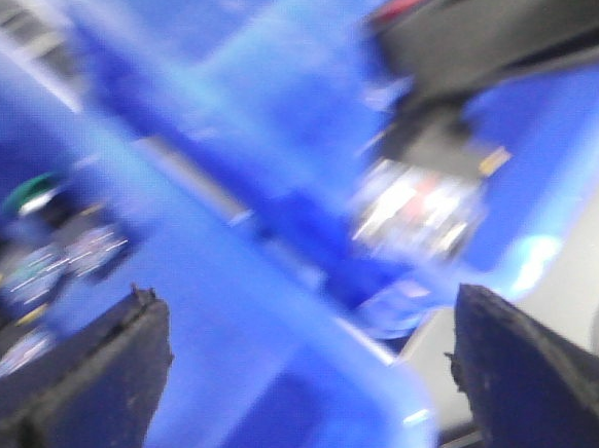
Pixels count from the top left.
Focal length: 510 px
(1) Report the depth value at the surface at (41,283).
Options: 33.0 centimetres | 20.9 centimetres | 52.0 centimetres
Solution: 33.0 centimetres
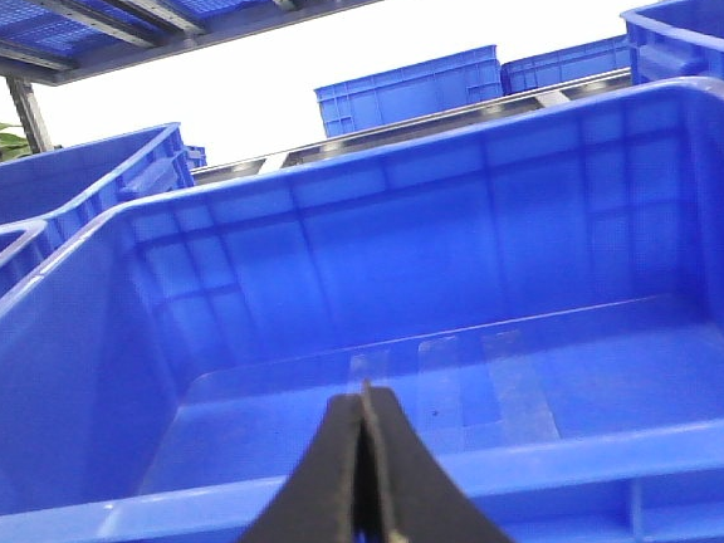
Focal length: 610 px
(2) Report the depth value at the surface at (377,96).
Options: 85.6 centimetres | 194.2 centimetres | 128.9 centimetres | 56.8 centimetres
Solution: 128.9 centimetres
